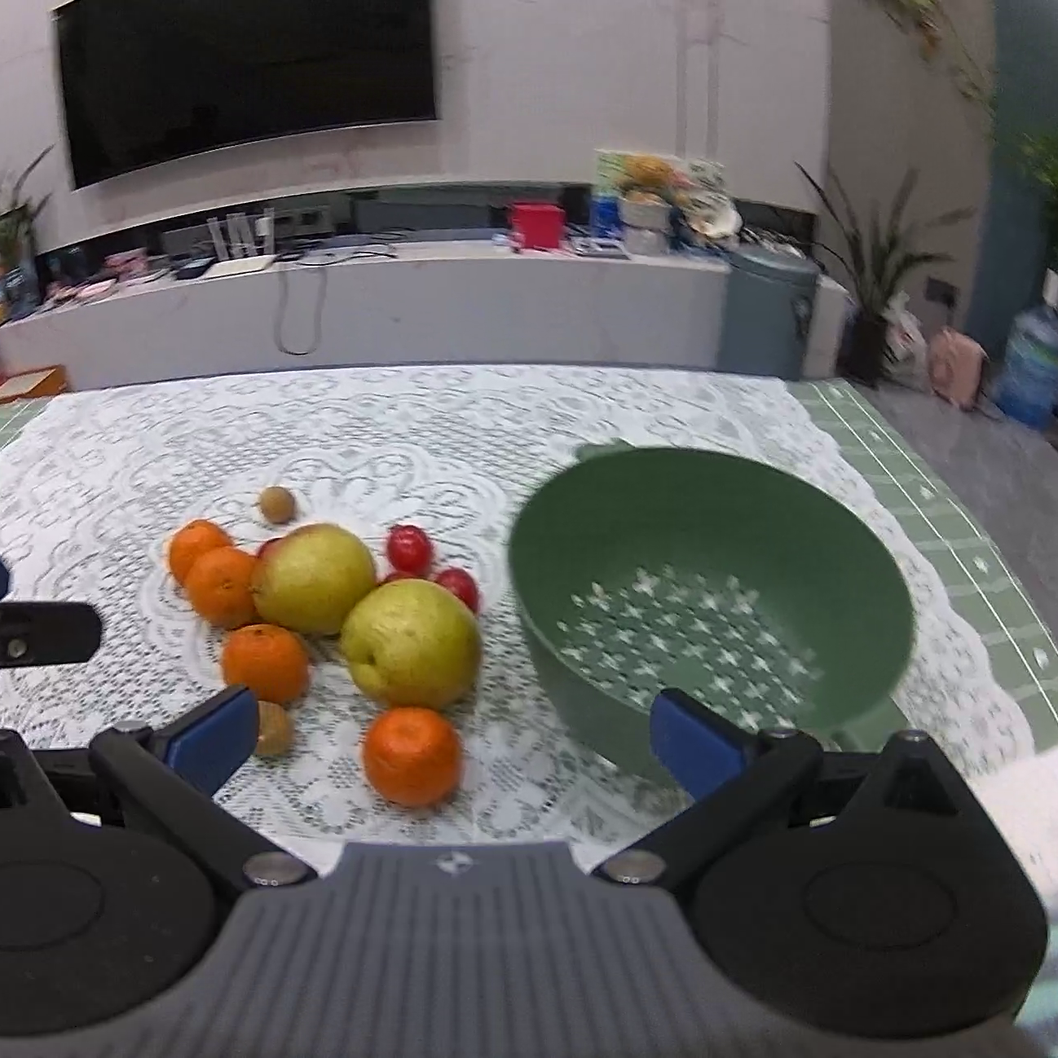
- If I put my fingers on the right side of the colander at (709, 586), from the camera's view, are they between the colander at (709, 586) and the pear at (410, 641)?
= no
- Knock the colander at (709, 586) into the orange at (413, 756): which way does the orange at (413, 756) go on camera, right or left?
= left
